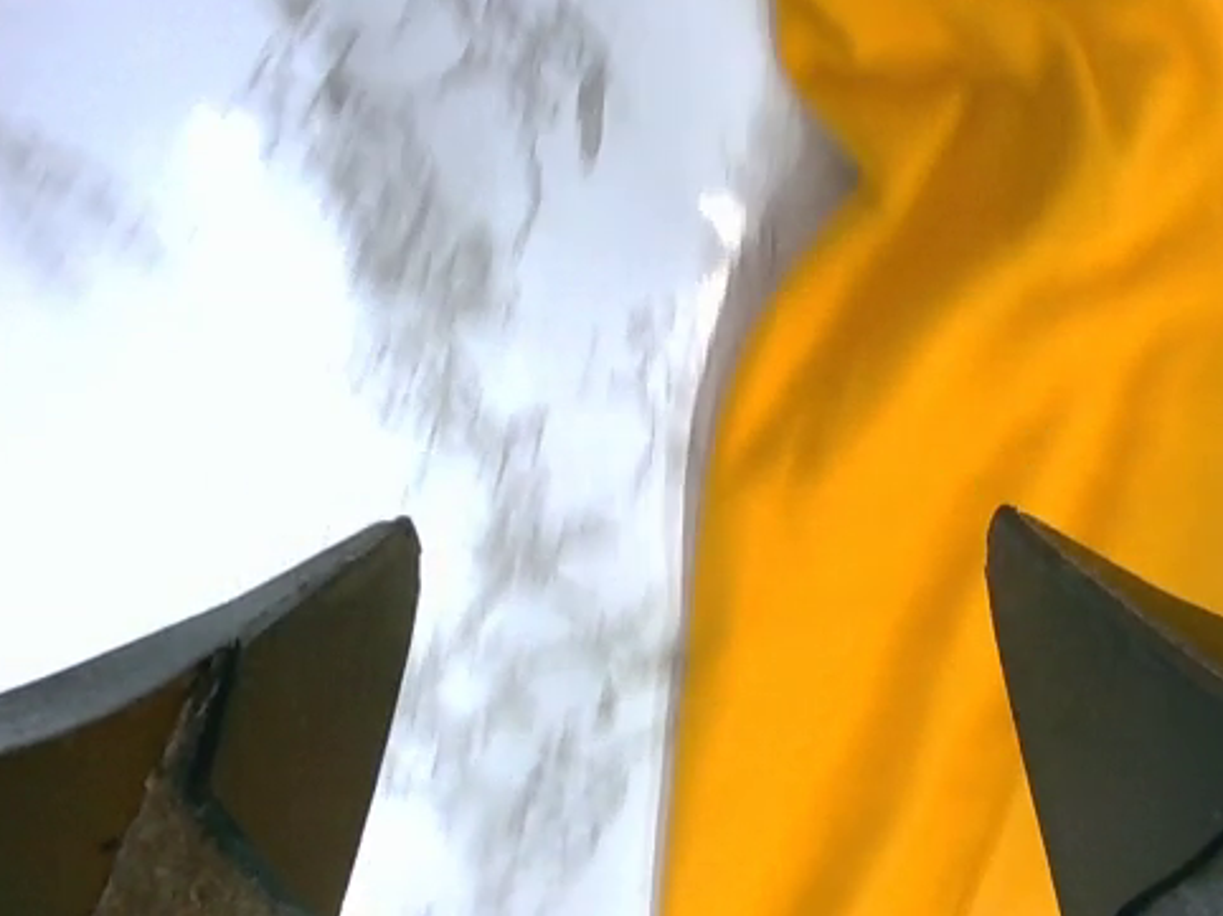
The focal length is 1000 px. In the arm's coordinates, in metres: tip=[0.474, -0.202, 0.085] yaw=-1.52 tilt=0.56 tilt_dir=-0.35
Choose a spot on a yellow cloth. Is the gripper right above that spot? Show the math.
Yellow cloth: pixel (1155, 69)
Where the gripper would land: (618, 377)
Error right in the image ≈ 0.103 m
Error up in the image ≈ 0.065 m
Image right, in the arm's axes = (cos(yaw), sin(yaw)) = (cos(-1.52), sin(-1.52)) = (0.051, -0.999)
Image up, in the arm's axes = (-sin(yaw), cos(yaw)) = (0.999, 0.051)
Move = error right × image right + error up × image up = 0.103 × (0.051, -0.999) + 0.065 × (0.999, 0.051) = (0.070, -0.100) m
Target = tip + move = (0.474, -0.202) + (0.070, -0.100) = (0.544, -0.302) m
Length of the move = √(0.070² + (-0.100)²) = 0.122 m
Lined up (within 0.02 m)? 0.122 ≥ 0.02, so no
